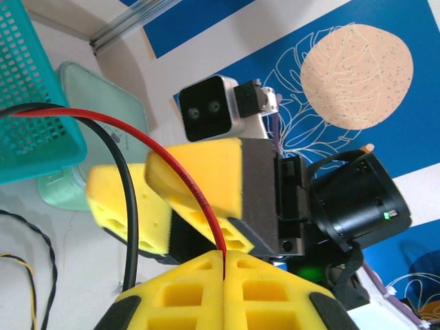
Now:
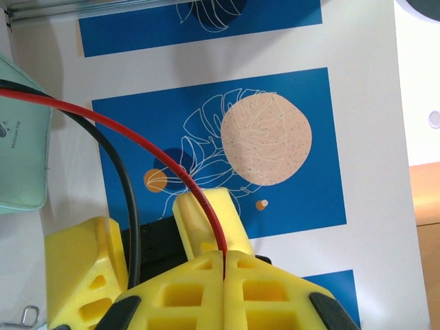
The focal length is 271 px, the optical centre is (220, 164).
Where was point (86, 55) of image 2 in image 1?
[157, 56]
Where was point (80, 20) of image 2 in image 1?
[144, 27]
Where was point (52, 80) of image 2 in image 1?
[137, 89]
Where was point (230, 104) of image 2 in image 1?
[305, 53]
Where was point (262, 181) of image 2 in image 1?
[362, 124]
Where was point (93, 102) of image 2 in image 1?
[174, 96]
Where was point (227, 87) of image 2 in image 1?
[297, 37]
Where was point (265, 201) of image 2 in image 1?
[370, 145]
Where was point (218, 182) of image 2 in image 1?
[313, 138]
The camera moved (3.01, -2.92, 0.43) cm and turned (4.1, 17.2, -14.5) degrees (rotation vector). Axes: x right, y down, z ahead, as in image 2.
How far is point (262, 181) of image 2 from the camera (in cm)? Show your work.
Same point in image 1: (362, 124)
Lens distortion: small
Without the rotation = (362, 124) rotated by (-4.1, -17.2, 14.5) degrees = (273, 170)
Parallax in x = 273 - 262 = 11 px
Pixels from centre = 273 - 220 = 53 px
Depth = (focal length * move right - pixels from centre * move ahead) / parallax = (271 * 3.01 - 53 * 0.43) / 11 = (815.71 - 22.79) / 11 = 792.92 / 11 = 72.1 cm
